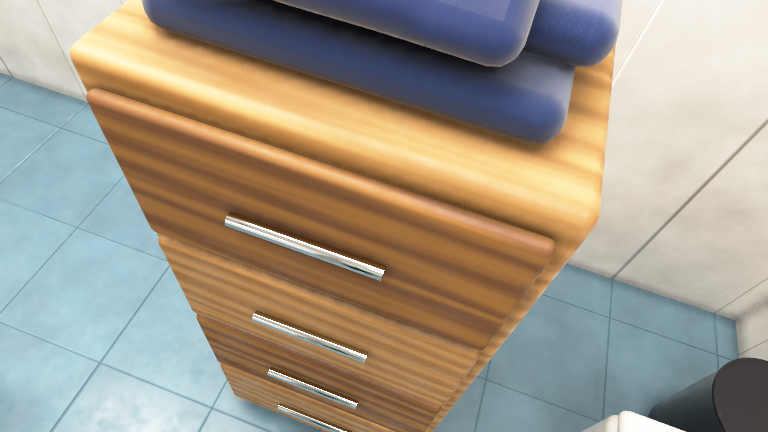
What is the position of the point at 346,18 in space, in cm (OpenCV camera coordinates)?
(-2.6, -13.5, 33.7)

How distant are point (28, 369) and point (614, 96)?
4.784ft

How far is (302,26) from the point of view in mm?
379

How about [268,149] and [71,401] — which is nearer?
[268,149]

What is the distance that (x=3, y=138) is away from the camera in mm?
1552

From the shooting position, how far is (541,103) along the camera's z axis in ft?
1.168

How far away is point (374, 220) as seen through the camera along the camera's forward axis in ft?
1.346

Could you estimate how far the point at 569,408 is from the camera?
1234 millimetres

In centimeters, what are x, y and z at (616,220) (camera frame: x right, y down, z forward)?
(60.8, 1.2, 128.8)

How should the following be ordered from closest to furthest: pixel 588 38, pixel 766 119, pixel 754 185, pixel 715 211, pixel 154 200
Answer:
pixel 588 38, pixel 154 200, pixel 766 119, pixel 754 185, pixel 715 211

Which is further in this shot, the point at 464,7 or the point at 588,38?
the point at 588,38

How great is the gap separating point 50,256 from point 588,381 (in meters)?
1.472

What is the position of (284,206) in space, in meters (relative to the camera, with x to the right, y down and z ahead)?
(-0.089, -0.008, 0.440)

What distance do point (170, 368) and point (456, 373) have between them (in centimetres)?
86.8

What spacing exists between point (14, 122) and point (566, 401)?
6.110 feet

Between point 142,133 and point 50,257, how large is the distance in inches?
45.50

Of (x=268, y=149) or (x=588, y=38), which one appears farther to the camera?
(x=268, y=149)

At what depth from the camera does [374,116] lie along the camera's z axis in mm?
391

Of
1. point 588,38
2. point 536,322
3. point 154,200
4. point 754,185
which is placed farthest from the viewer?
point 536,322

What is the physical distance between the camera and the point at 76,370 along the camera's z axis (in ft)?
3.838

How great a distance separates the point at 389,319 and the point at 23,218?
1325mm

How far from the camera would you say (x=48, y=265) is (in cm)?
131.8

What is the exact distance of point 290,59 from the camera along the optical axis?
39.0cm
